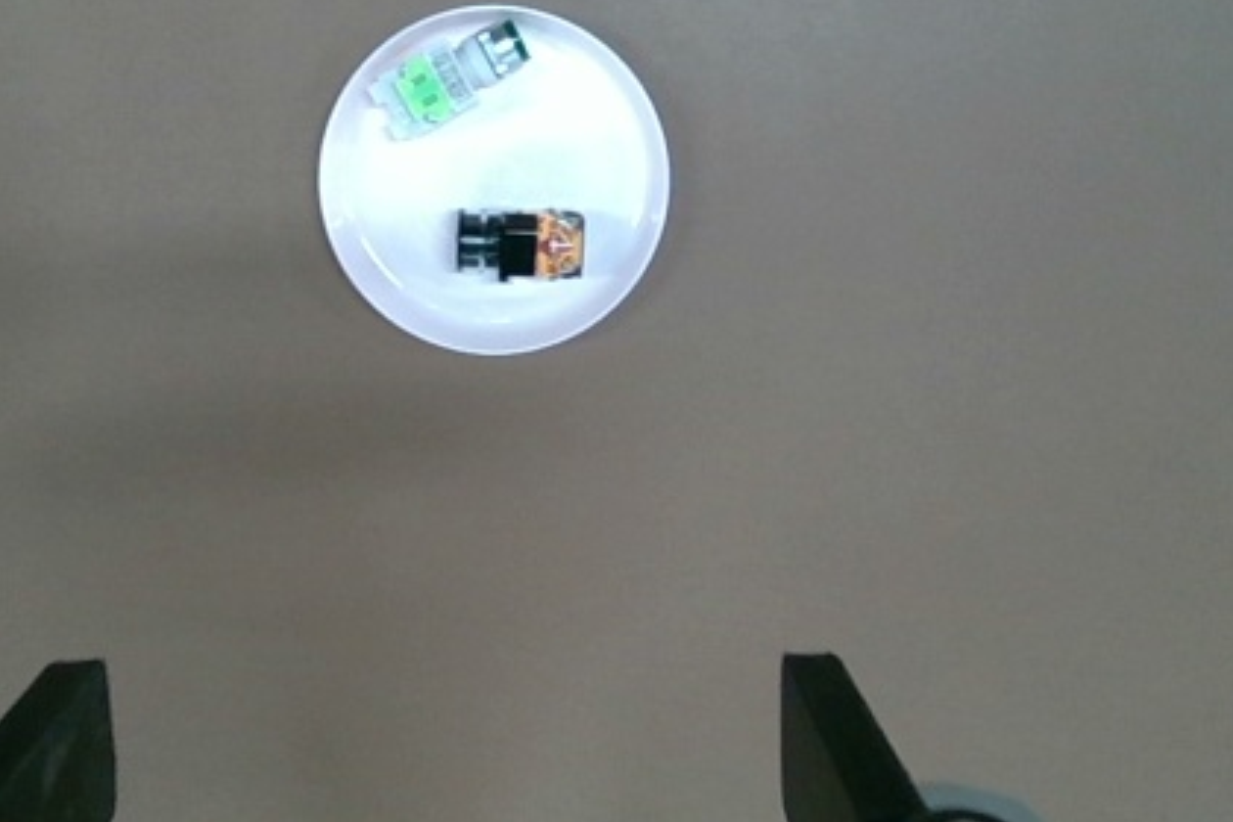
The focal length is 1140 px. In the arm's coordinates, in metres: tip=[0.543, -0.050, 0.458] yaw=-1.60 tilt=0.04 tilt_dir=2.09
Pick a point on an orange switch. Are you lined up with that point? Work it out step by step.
Orange switch: at (526, 245)
Where the gripper would land: (524, 263)
Offset right in the image ≈ 0.002 m
Offset up in the image ≈ 0.010 m
Image right, in the arm's axes = (cos(yaw), sin(yaw)) = (cos(-1.60), sin(-1.60)) = (-0.029, -1.000)
Image up, in the arm's axes = (-sin(yaw), cos(yaw)) = (1.000, -0.029)
Move = offset right × image right + offset up × image up = 0.002 × (-0.029, -1.000) + 0.010 × (1.000, -0.029) = (0.010, -0.002) m
Goal = tip + move = (0.543, -0.050) + (0.010, -0.002) = (0.553, -0.052) m
Length of the move = √(0.010² + (-0.002)²) = 0.010 m
Lined up (within 0.02 m)? 0.010 < 0.02, so yes
